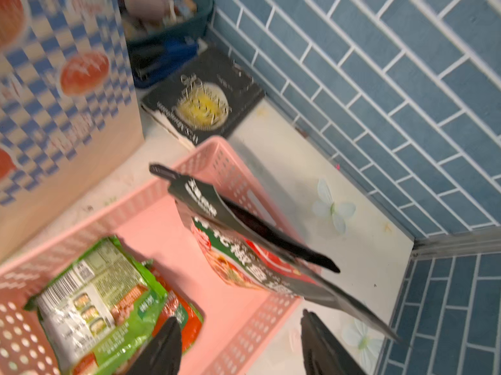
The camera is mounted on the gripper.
Your fingertips get to the black book located at <204, 99> if you move the hand 2.7 inches to the left, 2.4 inches up and 16.4 inches forward.
Depth-wise, along the approach, the green soup packet located at <99, 306> lies in front of the fingers by 5.2 inches.
The lateral offset of the green soup packet located at <99, 306> from the gripper fingertips is 7.1 inches to the left.
